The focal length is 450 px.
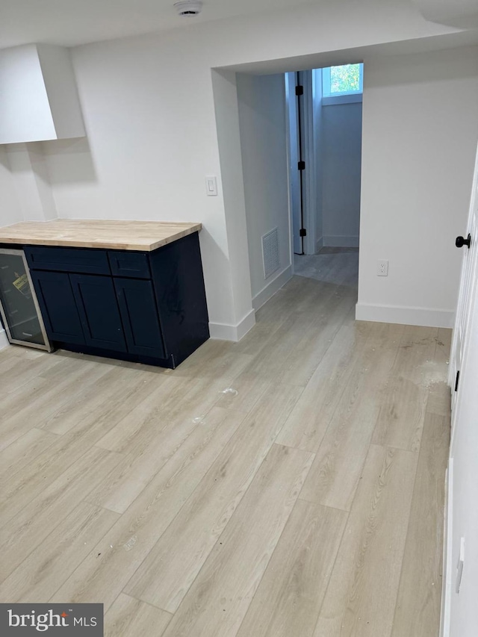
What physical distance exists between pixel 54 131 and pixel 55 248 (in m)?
0.78

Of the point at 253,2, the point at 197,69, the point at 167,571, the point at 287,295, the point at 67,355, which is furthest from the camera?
the point at 287,295

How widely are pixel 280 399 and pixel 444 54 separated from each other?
225 centimetres

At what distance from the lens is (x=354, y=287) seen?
4152 millimetres

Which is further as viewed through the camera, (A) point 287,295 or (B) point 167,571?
(A) point 287,295

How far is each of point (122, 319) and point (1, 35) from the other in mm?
1762

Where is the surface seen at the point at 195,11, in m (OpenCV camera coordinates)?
(-0.22, -1.56, 2.29)

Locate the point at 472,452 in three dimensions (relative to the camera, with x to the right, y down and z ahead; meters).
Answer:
(0.57, 0.32, 1.09)

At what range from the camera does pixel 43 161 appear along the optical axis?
3.46 m

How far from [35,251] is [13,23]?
1.31 m

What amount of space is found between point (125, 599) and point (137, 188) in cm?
254

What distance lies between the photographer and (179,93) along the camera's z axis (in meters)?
2.84

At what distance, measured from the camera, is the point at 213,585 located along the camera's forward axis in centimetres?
159

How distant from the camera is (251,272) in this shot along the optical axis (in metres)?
3.75

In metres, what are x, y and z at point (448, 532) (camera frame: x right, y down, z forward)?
(0.75, 0.76, 1.61)

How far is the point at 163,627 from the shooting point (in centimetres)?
147

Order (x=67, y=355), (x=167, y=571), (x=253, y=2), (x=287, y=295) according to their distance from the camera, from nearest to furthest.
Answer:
(x=167, y=571) → (x=253, y=2) → (x=67, y=355) → (x=287, y=295)

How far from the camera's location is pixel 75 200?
3.49 m

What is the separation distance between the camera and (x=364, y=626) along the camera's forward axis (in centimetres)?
142

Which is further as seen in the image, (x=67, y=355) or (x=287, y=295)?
(x=287, y=295)

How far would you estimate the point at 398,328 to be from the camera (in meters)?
3.29

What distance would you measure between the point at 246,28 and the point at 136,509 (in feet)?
8.44

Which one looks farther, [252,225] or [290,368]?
[252,225]
